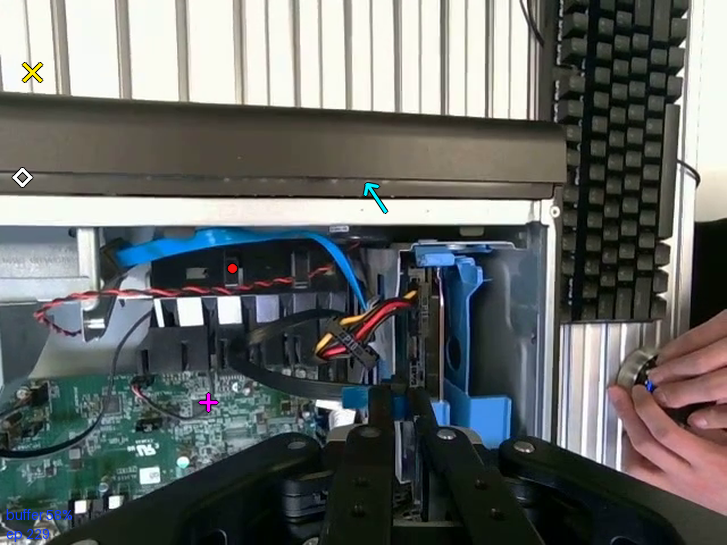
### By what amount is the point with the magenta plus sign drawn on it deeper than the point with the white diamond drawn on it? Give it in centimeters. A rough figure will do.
Approximately 16 centimetres

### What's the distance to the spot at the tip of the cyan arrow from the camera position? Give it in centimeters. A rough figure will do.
Approximately 18 centimetres

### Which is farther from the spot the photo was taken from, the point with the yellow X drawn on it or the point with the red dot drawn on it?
The point with the yellow X drawn on it

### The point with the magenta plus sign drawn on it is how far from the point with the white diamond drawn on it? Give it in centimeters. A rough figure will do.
Approximately 21 centimetres

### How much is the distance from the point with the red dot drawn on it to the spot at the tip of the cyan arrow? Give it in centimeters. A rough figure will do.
Approximately 9 centimetres

